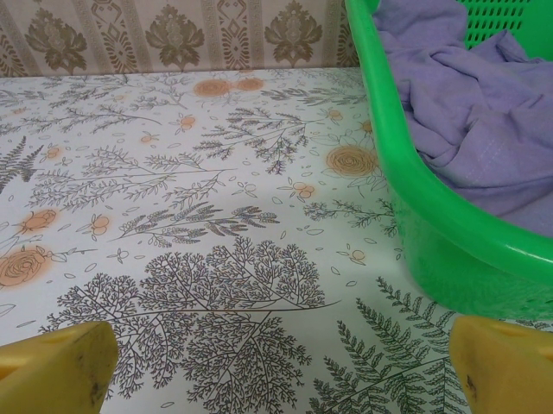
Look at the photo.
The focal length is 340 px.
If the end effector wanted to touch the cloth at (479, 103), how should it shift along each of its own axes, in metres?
0.154 metres to the right; 0.035 metres up; 0.195 metres forward
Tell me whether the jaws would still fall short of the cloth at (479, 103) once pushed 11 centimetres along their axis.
Yes
